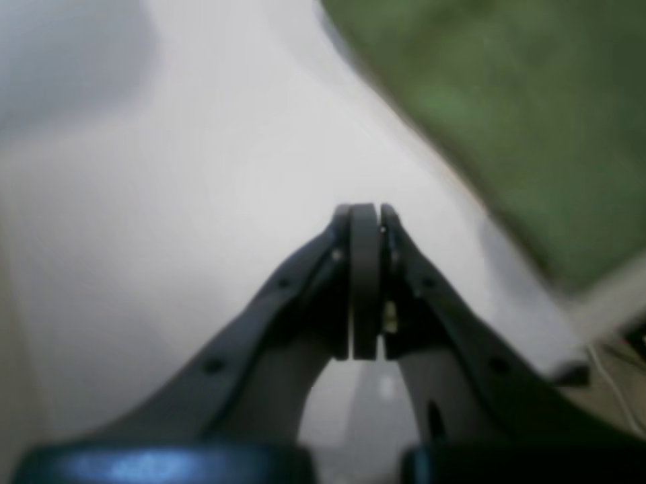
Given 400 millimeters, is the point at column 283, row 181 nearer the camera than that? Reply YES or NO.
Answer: YES
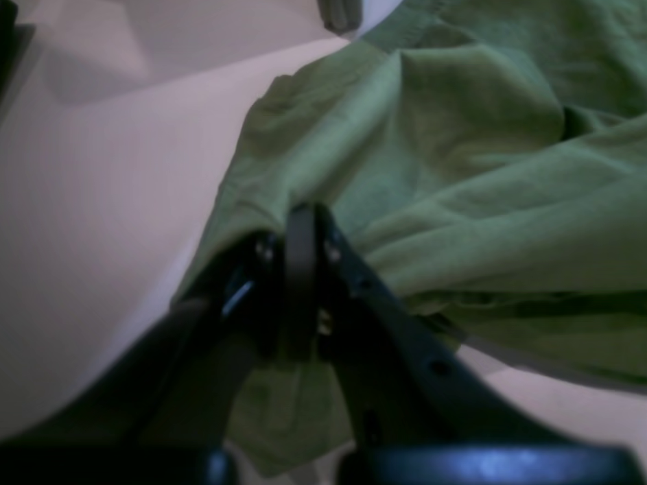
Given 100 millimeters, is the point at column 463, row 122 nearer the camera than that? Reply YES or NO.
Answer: NO
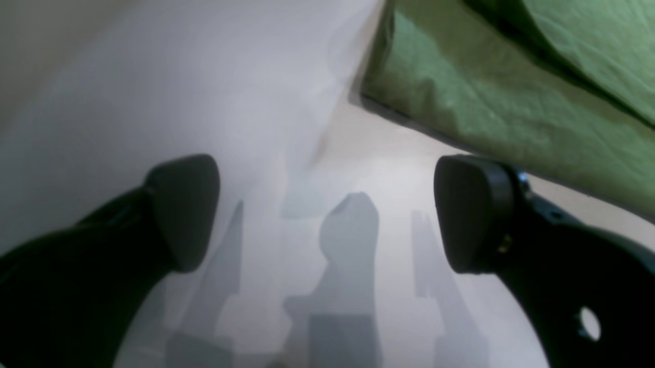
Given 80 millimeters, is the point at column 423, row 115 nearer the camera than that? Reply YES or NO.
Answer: NO
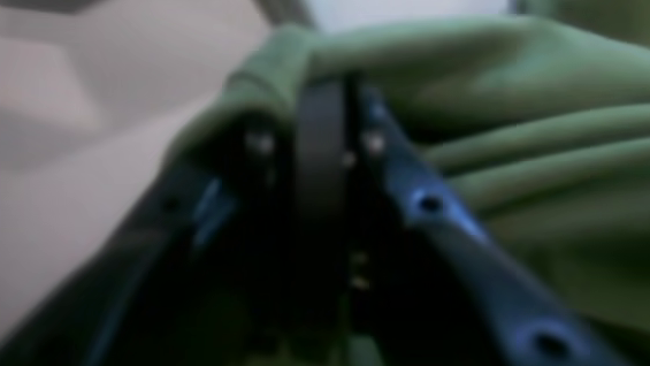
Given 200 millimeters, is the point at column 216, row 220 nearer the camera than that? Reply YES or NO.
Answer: YES
